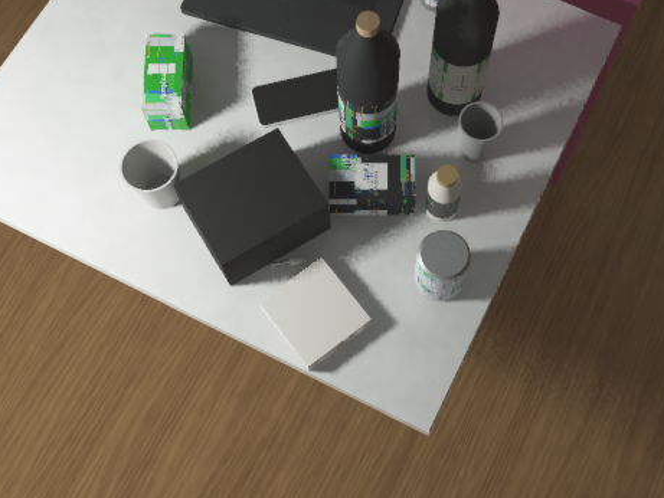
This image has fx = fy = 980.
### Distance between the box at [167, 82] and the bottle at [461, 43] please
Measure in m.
0.46

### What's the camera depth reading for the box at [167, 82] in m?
1.50

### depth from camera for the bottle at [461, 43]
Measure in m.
1.34

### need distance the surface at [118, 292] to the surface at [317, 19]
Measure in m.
1.01

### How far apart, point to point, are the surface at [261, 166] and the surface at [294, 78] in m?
0.22

